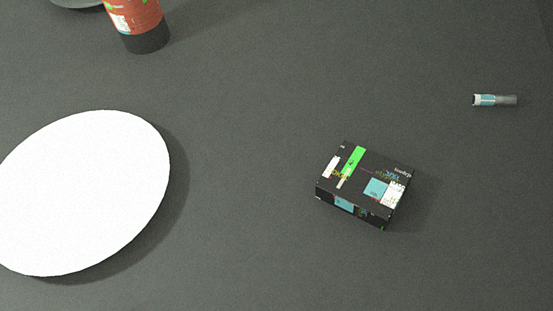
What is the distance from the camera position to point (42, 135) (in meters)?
0.557

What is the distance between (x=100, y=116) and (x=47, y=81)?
15.3 cm

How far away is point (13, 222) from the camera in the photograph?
1.626 ft

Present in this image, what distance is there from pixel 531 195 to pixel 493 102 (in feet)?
0.430

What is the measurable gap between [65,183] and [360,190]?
36.7 centimetres

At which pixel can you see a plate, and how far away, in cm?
(79, 191), 52.0 cm

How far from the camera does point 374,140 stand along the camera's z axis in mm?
527

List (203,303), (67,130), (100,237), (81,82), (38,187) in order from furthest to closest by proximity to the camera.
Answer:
(81,82), (67,130), (38,187), (100,237), (203,303)

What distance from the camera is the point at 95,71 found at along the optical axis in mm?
648

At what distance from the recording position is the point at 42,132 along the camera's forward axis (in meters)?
0.558

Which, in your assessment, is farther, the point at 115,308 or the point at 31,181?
the point at 31,181

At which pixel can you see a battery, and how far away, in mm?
(494,100), 529 mm

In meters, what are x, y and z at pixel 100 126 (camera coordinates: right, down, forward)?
(-0.239, -0.040, 0.564)

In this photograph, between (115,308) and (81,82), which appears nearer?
(115,308)

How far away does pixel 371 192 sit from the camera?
0.454 meters

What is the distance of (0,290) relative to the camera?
0.460 metres

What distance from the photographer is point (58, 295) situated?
1.479 ft

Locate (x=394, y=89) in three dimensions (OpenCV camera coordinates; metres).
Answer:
(0.162, -0.091, 0.572)

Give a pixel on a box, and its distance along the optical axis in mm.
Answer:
(364,184), 460 mm

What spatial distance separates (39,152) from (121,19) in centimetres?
22.1
